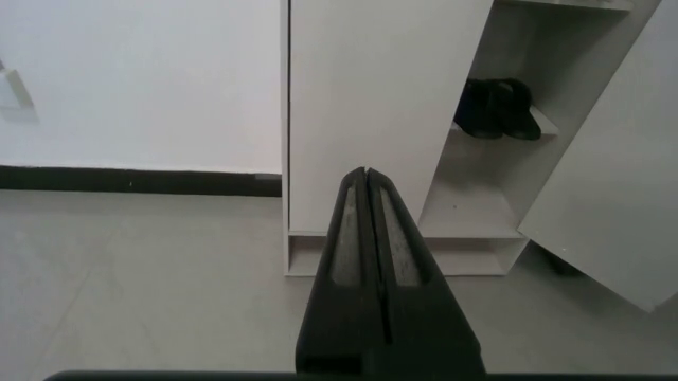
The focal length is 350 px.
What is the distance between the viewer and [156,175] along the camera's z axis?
910mm

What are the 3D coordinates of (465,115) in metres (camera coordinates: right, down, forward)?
(0.241, -0.149, 0.649)

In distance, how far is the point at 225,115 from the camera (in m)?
0.83

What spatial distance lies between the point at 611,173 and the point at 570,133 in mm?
99

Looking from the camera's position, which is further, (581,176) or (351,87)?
(581,176)

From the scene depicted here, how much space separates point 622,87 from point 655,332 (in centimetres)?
64.1

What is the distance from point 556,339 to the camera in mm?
764

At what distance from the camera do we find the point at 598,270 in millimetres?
674

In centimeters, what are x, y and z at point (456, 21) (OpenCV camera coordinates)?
(15.8, -23.2, 45.8)

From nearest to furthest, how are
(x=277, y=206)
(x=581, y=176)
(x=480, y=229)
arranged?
(x=581, y=176) → (x=480, y=229) → (x=277, y=206)

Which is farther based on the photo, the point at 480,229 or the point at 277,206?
the point at 277,206

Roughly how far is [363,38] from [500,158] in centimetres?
57.8

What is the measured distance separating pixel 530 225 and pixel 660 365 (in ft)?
1.40

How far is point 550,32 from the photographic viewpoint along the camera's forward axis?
708mm

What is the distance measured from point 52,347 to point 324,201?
58.8 cm

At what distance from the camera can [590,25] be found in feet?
1.98

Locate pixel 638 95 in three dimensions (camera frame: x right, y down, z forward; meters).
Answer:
(0.468, -0.154, 0.531)

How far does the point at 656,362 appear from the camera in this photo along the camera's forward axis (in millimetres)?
758

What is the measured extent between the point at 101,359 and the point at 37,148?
56.3 centimetres

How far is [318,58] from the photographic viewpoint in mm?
462

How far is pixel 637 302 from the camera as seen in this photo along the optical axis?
646 mm

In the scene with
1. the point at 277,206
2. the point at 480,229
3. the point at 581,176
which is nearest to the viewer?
the point at 581,176
